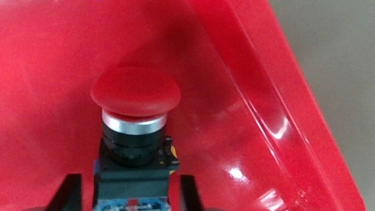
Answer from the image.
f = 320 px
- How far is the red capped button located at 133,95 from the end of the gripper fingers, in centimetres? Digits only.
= 6.2
